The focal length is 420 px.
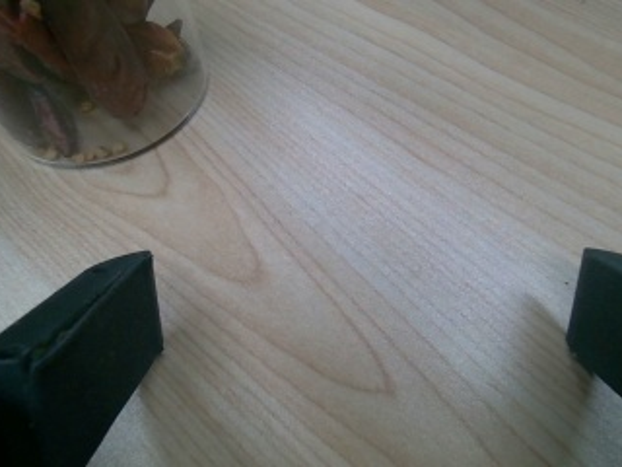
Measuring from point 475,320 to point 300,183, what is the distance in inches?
2.20

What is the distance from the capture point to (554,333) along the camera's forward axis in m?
0.09

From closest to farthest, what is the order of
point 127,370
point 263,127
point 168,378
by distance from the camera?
1. point 127,370
2. point 168,378
3. point 263,127

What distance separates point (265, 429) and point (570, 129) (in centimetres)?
11.6

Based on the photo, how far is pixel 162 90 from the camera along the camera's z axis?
11.5 cm

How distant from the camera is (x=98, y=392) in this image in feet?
0.21

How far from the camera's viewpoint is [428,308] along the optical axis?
98 mm

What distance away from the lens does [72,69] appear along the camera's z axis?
9.7 cm

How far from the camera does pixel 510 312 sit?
3.82 inches

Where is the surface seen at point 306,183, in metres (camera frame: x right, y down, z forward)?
(-0.001, -0.013, 0.115)

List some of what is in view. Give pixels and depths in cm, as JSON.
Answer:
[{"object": "jar", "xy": [70, 82], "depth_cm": 10.0}]

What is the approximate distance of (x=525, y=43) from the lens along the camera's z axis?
0.14m

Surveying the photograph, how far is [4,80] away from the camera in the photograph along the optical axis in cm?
9.9

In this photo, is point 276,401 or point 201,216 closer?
point 276,401

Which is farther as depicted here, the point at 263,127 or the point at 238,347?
the point at 263,127

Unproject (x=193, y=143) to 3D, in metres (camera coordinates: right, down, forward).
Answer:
(-0.034, -0.026, 0.122)

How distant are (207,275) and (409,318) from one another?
0.05 m

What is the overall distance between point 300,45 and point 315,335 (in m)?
0.10
